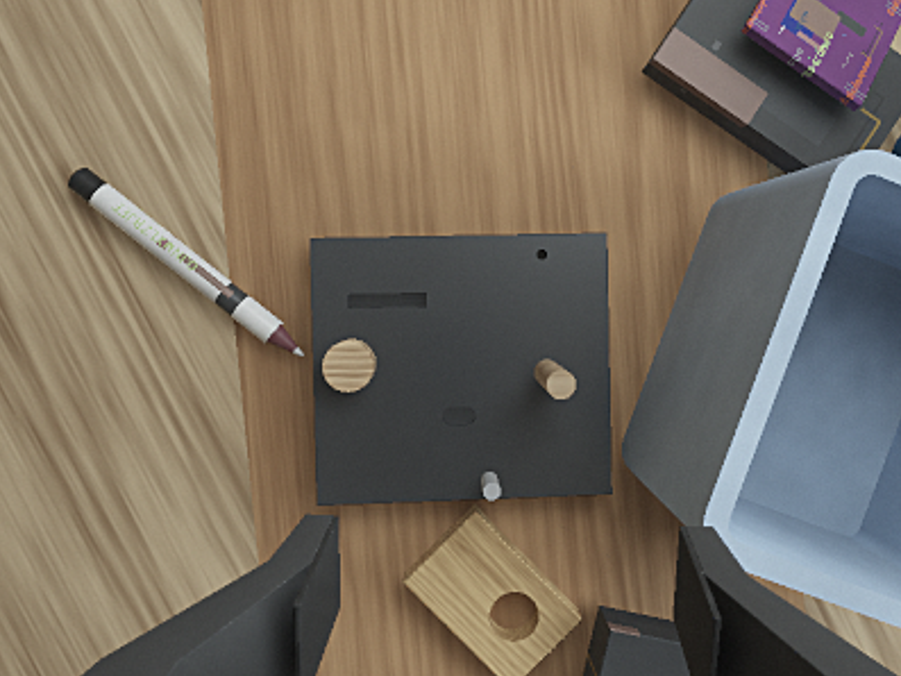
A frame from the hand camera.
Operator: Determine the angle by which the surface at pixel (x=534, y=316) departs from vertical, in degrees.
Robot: 90 degrees
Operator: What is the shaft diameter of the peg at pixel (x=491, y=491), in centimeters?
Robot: 0.8 cm
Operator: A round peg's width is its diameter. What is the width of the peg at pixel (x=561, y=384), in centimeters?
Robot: 1.2 cm
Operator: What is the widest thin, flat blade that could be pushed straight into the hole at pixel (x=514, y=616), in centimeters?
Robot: 2.3 cm
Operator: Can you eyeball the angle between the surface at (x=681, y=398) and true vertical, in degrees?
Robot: 0 degrees
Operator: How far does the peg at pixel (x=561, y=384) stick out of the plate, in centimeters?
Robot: 4.9 cm
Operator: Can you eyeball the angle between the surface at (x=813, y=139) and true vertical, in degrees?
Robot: 90 degrees
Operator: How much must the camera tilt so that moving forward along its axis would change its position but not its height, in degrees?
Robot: 86 degrees
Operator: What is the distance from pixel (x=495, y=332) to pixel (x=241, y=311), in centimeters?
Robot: 11.5 cm
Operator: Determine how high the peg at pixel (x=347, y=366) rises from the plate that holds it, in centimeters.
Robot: 1.5 cm
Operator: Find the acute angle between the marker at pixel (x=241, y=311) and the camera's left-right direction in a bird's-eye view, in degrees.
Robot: 39 degrees
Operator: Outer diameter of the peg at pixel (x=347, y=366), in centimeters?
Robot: 2.2 cm
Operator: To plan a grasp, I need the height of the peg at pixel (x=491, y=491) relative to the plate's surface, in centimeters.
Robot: 2.2 cm
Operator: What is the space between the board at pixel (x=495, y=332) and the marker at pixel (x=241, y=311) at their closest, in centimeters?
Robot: 0.5 cm
